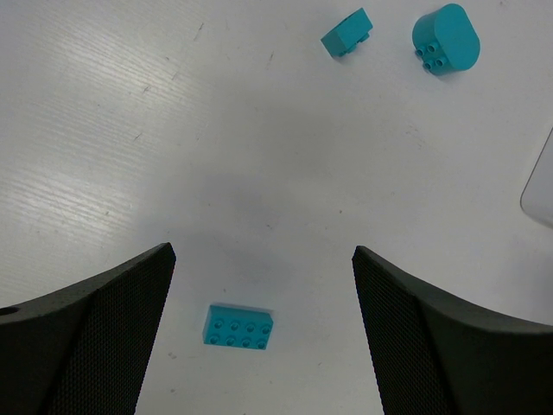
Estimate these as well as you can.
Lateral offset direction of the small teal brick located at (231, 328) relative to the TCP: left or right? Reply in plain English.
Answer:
Hmm, left.
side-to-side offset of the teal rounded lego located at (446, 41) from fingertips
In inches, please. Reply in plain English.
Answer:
Estimate: 6.3 in to the right.
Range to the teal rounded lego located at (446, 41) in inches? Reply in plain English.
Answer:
Its depth is about 12.1 in.
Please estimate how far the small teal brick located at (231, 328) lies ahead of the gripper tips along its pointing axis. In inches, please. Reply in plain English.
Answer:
Around 1.4 in forward.
